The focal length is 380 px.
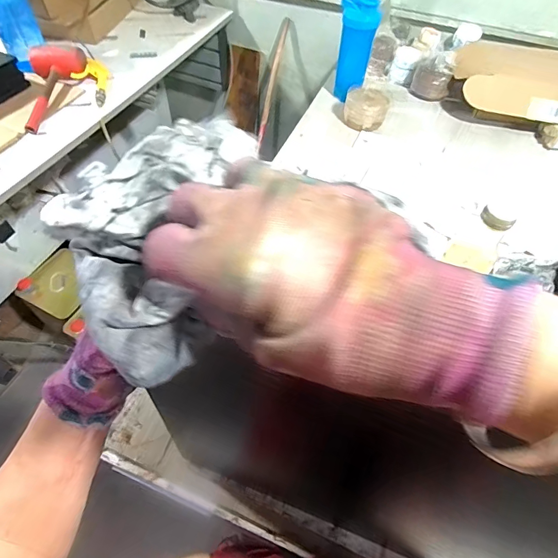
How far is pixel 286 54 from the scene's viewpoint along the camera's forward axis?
4.663 feet

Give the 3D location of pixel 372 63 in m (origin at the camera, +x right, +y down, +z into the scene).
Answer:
(0.272, -0.629, 1.096)

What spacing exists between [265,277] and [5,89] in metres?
1.248

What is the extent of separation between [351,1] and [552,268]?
0.721 metres

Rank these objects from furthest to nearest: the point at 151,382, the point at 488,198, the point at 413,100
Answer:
the point at 413,100 > the point at 488,198 > the point at 151,382

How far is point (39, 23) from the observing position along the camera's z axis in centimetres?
108.7

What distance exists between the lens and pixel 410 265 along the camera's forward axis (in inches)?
5.35

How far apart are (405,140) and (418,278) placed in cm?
90.7

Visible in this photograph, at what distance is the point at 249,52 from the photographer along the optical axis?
4.809 ft

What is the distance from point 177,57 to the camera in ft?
3.900

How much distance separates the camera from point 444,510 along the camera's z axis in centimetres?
49.1

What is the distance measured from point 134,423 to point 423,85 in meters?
1.053

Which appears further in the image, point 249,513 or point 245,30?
point 245,30

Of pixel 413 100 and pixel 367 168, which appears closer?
pixel 367 168

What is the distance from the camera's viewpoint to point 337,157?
884mm

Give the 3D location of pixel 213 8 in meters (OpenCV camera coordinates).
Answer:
(-0.240, -0.987, 1.369)

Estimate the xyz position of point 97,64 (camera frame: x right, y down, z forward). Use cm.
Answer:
(-51.2, -60.5, 106.0)

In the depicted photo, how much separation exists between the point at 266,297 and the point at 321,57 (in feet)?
4.943

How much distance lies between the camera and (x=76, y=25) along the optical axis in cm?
113.3

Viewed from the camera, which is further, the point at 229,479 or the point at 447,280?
the point at 229,479

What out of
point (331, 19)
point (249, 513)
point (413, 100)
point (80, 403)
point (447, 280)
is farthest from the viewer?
point (331, 19)

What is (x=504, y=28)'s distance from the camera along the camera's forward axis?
111.5cm

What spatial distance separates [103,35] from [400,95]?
982mm
